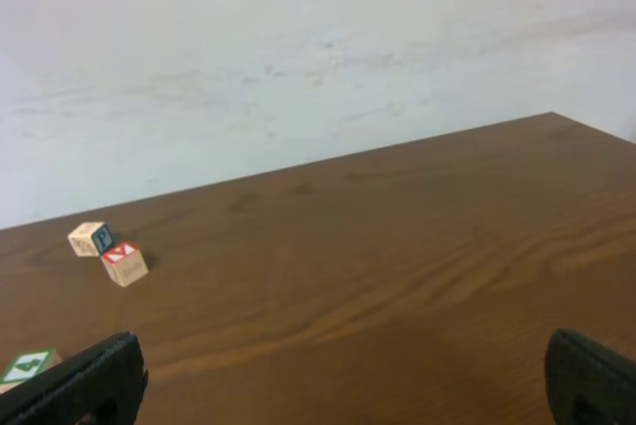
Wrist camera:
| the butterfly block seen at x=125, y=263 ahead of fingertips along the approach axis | 11.2 in |
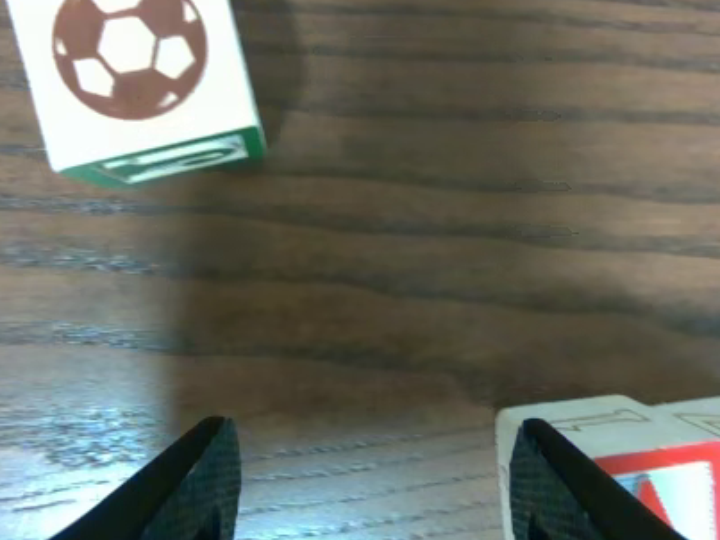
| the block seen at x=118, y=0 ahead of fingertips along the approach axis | 0.7 in |
